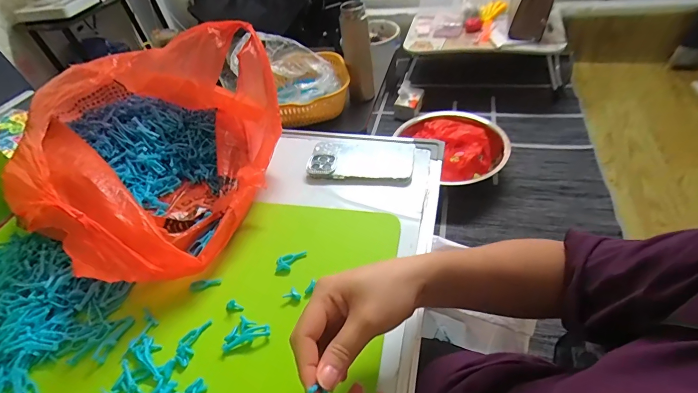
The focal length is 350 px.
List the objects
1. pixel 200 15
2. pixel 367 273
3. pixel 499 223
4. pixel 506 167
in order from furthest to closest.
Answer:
pixel 200 15, pixel 506 167, pixel 499 223, pixel 367 273

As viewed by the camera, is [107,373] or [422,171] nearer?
[107,373]

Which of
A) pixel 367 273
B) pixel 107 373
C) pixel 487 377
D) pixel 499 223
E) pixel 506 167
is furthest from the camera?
pixel 506 167

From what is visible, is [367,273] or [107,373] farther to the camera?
[107,373]

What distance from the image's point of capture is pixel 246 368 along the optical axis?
358 mm

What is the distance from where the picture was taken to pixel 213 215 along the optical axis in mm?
474

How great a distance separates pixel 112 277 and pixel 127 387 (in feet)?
0.371

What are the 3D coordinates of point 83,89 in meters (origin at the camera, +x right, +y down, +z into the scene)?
(-0.355, -0.143, 0.472)

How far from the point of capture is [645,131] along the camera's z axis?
1129 mm

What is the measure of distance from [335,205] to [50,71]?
4.882 feet

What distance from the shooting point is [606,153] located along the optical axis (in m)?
1.114

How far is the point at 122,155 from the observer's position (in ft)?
1.786

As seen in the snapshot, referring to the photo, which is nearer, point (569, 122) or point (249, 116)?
point (249, 116)

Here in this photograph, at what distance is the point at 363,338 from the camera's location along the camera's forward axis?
0.270 meters

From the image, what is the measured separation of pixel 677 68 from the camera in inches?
46.99

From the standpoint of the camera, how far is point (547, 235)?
0.990 meters

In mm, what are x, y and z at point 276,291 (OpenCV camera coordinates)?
(-86, 111, 416)

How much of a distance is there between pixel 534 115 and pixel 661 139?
1.203 feet

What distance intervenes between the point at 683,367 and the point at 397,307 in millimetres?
179

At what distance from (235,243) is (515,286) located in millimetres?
341

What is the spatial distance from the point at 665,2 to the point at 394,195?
114.4cm

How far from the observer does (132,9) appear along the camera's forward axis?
157.8 centimetres

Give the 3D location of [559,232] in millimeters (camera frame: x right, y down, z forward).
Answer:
(578, 98, 973)
